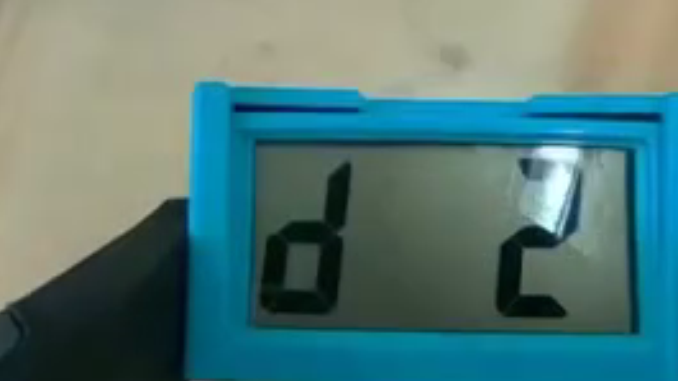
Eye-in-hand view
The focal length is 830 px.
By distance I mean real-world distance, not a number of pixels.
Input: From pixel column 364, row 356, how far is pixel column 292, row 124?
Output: The straight-line distance between pixel column 364, row 356 and pixel column 292, row 124 is 2.7 cm.
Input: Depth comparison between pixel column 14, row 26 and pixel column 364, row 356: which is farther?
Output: In this photo, of pixel column 14, row 26 and pixel column 364, row 356, the more distant one is pixel column 14, row 26.
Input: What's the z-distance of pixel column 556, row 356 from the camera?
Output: The camera sees pixel column 556, row 356 at a depth of 9.4 cm.
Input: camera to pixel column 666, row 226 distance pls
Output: Along the camera's viewing axis, pixel column 666, row 226 is 9.3 cm out.
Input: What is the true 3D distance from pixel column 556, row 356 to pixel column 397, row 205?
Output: Going straight from pixel column 556, row 356 to pixel column 397, row 205 covers 2.4 cm.
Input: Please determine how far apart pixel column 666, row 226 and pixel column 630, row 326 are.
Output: The segment joining pixel column 666, row 226 and pixel column 630, row 326 has a length of 1.2 cm.
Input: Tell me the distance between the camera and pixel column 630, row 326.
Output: The range from the camera to pixel column 630, row 326 is 9.4 cm.
